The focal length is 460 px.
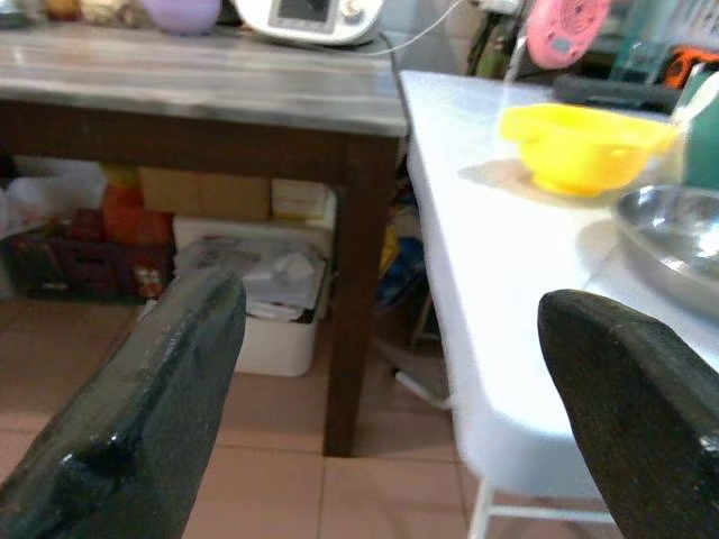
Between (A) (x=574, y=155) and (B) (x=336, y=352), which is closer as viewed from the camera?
(A) (x=574, y=155)

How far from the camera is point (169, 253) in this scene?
3.886ft

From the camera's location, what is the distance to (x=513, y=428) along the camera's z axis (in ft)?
0.615

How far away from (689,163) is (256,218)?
2.942 ft

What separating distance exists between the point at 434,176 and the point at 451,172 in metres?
0.021

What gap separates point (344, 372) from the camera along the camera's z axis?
0.805 meters

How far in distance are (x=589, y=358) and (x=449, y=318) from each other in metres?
0.180

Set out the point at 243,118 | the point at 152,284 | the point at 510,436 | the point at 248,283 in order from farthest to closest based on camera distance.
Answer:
1. the point at 152,284
2. the point at 248,283
3. the point at 243,118
4. the point at 510,436

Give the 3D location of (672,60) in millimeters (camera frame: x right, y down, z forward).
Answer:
(522, -354, 766)

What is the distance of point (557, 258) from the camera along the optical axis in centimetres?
30.3

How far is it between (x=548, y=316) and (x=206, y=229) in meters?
1.082

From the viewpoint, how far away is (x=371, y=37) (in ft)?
2.947

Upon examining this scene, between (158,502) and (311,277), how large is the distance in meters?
0.931

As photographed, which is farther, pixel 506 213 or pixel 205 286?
pixel 506 213

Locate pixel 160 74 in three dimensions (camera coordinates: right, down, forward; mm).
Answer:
(-254, -245, 570)

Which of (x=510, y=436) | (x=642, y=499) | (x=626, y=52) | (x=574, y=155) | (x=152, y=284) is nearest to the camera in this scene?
(x=642, y=499)

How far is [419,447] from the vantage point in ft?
3.175

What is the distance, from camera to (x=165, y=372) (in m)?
0.064

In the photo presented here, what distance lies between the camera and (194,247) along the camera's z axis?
40.81 inches

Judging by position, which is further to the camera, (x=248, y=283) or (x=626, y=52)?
(x=248, y=283)

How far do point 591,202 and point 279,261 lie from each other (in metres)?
0.740

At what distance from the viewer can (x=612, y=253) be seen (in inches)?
12.36

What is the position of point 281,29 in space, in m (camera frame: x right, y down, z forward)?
(-0.142, -0.421, 0.798)
